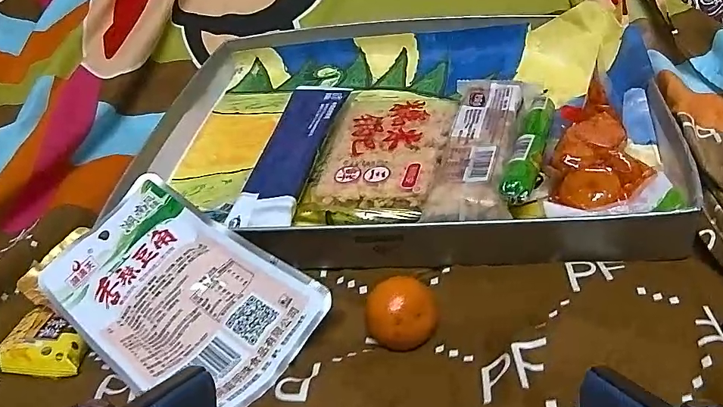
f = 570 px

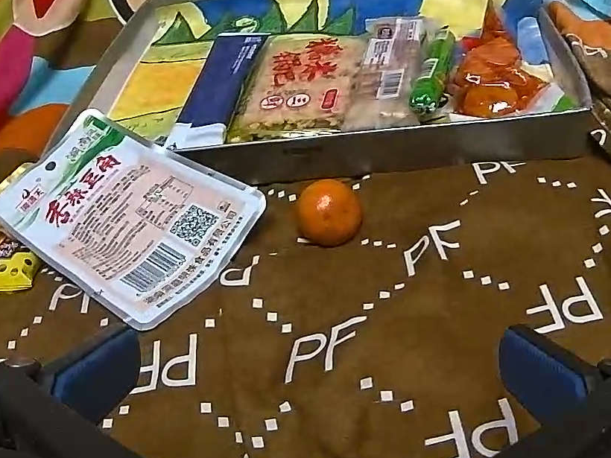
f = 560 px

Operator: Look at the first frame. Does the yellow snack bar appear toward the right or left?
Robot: left
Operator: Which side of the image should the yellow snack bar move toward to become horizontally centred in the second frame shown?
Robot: right
